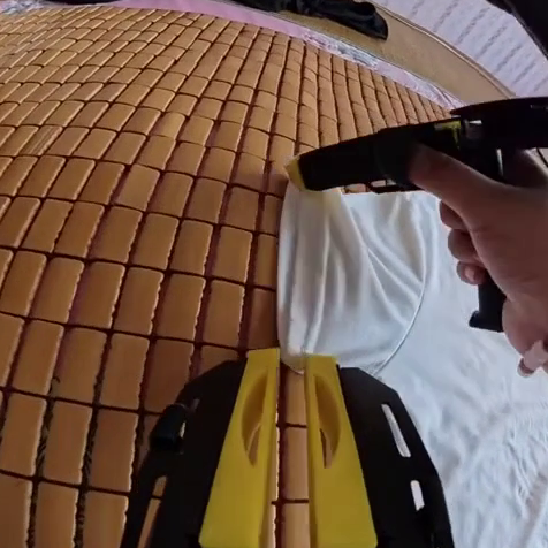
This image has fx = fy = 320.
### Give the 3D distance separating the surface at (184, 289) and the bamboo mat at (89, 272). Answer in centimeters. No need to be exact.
5 cm

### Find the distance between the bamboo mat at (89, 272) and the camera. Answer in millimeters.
158 mm

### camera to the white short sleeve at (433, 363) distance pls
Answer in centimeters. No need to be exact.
20 cm

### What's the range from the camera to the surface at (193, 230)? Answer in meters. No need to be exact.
0.19 m

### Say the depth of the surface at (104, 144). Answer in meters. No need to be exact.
0.21 m

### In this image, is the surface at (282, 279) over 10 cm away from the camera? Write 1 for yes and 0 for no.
1

